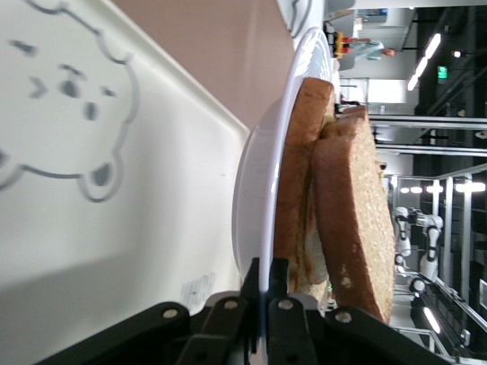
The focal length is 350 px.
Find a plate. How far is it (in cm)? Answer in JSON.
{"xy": [257, 175], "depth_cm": 17.1}
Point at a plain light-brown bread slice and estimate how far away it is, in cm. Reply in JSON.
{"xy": [353, 217], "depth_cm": 16.1}
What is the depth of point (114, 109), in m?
0.218
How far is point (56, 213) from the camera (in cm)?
17.8
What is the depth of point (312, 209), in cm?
18.1
